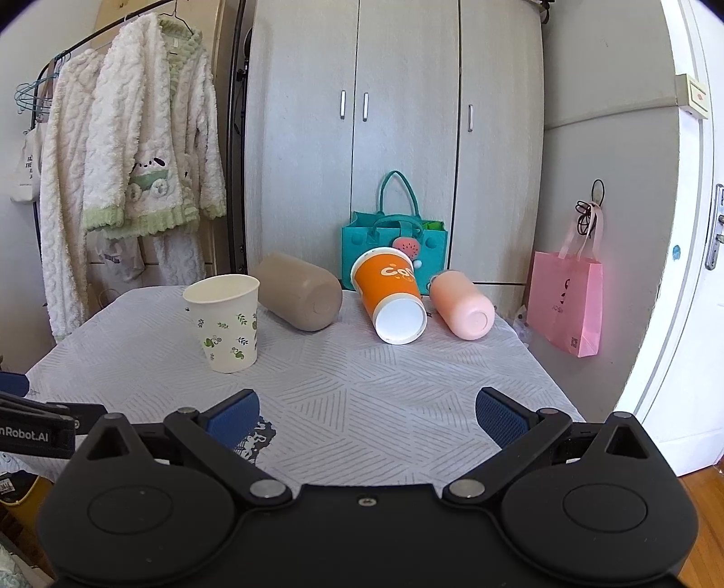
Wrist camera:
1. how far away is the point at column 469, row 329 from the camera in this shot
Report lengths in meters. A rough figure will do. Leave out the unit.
0.38
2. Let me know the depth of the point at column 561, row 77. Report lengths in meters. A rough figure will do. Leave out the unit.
0.81
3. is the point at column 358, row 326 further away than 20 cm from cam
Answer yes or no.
yes
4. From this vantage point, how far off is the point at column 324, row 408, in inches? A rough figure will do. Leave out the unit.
11
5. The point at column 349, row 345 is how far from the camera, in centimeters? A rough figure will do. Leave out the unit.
37
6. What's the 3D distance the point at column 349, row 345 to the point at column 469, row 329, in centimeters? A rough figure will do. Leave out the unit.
14
